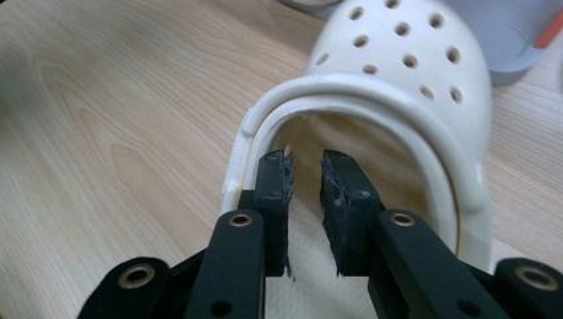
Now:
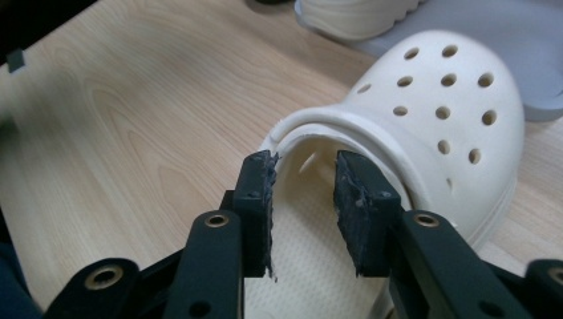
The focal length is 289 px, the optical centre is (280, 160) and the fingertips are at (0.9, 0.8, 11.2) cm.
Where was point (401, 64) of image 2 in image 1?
[350, 25]
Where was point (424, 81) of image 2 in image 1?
[379, 36]
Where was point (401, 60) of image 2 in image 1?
[349, 21]
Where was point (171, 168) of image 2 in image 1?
[125, 145]
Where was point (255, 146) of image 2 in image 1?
[214, 122]
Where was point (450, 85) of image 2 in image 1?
[406, 34]
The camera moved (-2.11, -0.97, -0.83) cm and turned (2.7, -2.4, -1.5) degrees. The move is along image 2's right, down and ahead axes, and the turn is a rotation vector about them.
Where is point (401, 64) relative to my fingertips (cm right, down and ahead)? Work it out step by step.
Match in image 1: (350, 25)
Lens distortion: small
Without the rotation = (350, 25) rotated by (-2.7, 2.4, 1.5) degrees = (365, 42)
Parallax in x = 365 - 401 = -36 px
Pixels from centre = 365 - 280 = 85 px
Depth = (focal length * move right - pixels from centre * move ahead) / parallax = (289 * (-2.11) - 85 * (-0.83)) / (-36) = (-609.79 - (-70.55)) / (-36) = -539.24 / (-36) = 15.0 cm
Right of the camera = (x - centre x) * depth / focal length = (401 - 280) * 15.0 / 289 = 6.3 cm
Down from the camera = (y - centre y) * depth / focal length = (64 - 160) * 15.0 / 289 = -5.0 cm
From the fingertips = (right, down, depth) - fingertips = (6.3, -5.0, 15.0) - (0.9, 0.8, 11.2) = (5.4, -5.8, 3.8) cm
If I closed now, would that point be between the fingertips? no
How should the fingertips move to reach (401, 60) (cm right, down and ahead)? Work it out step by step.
Match in image 1: (349, 21)
Lens distortion: small
Without the rotation = (349, 21) rotated by (-2.7, 2.4, 1.5) degrees = (364, 38)
Parallax in x = 364 - 401 = -37 px
Pixels from centre = 364 - 280 = 84 px
Depth = (focal length * move right - pixels from centre * move ahead) / parallax = (289 * (-2.11) - 84 * (-0.83)) / (-37) = (-609.79 - (-69.72)) / (-37) = -540.07 / (-37) = 14.6 cm
Right of the camera = (x - centre x) * depth / focal length = (401 - 280) * 14.6 / 289 = 6.1 cm
Down from the camera = (y - centre y) * depth / focal length = (60 - 160) * 14.6 / 289 = -5.1 cm
From the fingertips = (right, down, depth) - fingertips = (6.1, -5.1, 14.6) - (0.9, 0.8, 11.2) = (5.2, -5.9, 3.4) cm
If I closed now, would that point be between the fingertips? no
